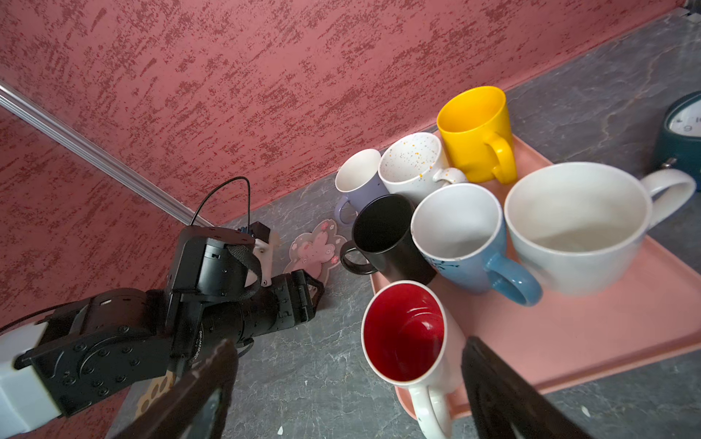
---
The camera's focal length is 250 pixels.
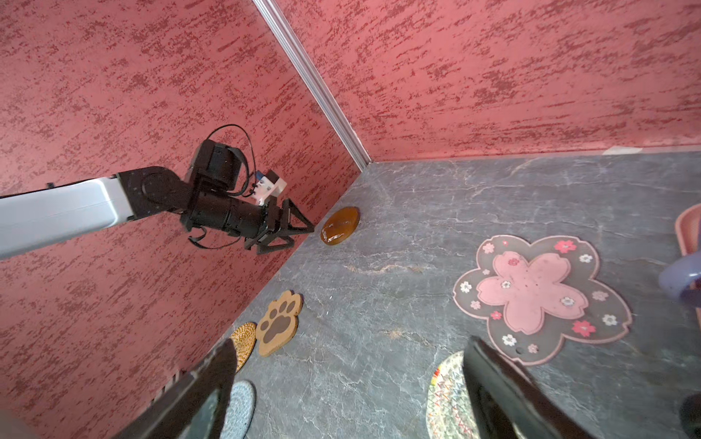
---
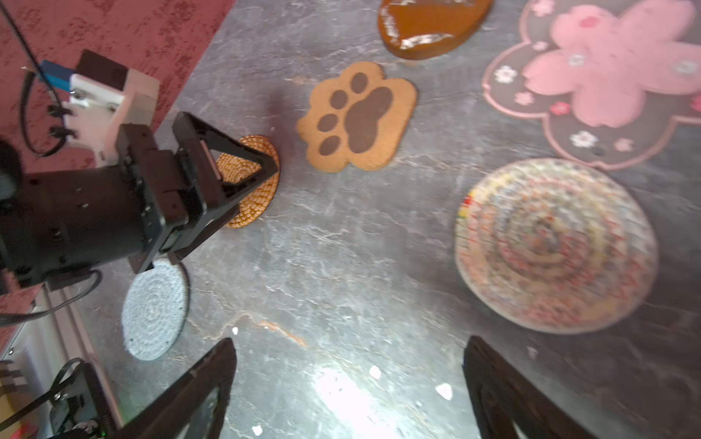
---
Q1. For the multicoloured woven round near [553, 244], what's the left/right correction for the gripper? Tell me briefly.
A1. 5.3 inches to the right.

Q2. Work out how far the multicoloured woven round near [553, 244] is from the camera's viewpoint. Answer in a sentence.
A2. The camera is 6.2 inches from the multicoloured woven round near [553, 244].

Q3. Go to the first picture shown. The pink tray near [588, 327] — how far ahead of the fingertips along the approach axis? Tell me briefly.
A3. 3.4 inches.

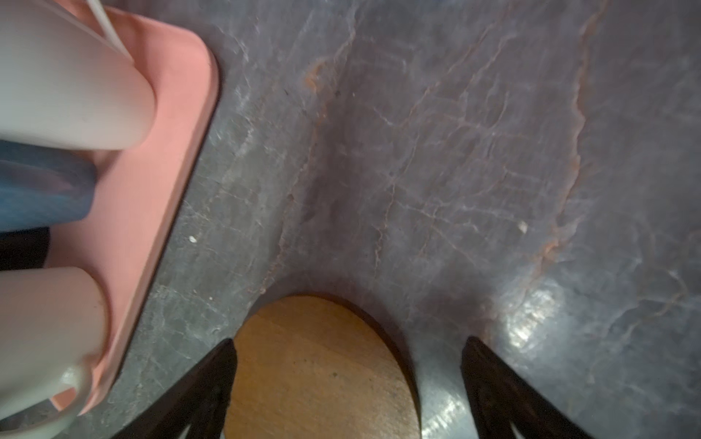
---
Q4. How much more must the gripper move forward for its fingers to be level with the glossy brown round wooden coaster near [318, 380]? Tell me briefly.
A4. Close to 0.6 inches.

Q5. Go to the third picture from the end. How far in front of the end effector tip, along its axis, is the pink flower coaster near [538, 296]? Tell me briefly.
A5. About 5.5 inches.

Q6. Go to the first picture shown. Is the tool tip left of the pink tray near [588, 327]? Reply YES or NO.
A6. YES

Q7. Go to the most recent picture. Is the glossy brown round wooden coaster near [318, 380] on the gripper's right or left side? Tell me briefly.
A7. My answer: left.

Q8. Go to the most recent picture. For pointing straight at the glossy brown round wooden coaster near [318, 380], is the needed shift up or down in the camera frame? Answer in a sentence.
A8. The gripper should go down.

